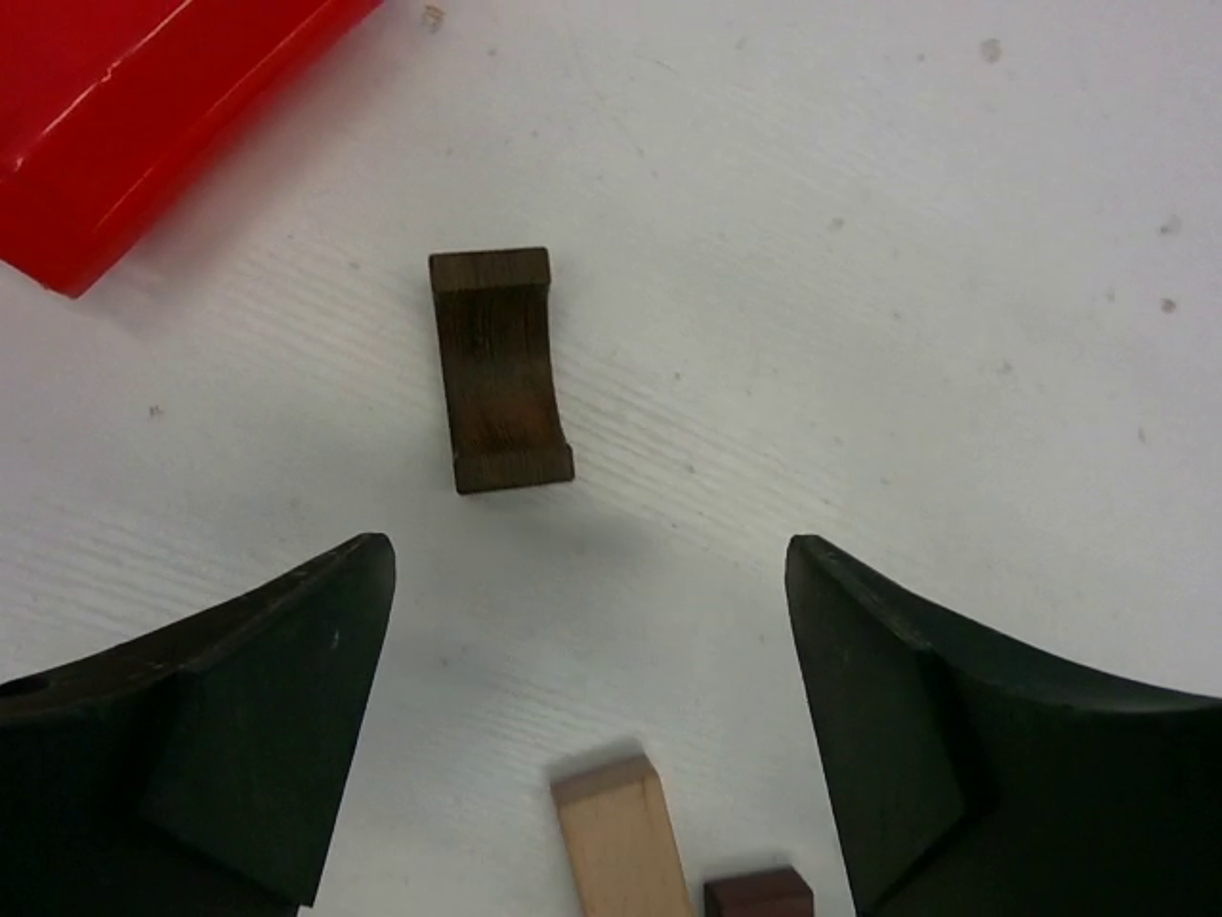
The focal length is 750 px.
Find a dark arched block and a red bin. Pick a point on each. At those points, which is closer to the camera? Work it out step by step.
Dark arched block: at (501, 373), depth ≈ 19.8 cm
Red bin: at (134, 115), depth ≈ 16.0 cm
Comparison: 16.0 < 19.8
Closer to the camera: red bin
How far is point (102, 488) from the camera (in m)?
0.19
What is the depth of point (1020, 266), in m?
0.25
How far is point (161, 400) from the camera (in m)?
0.19
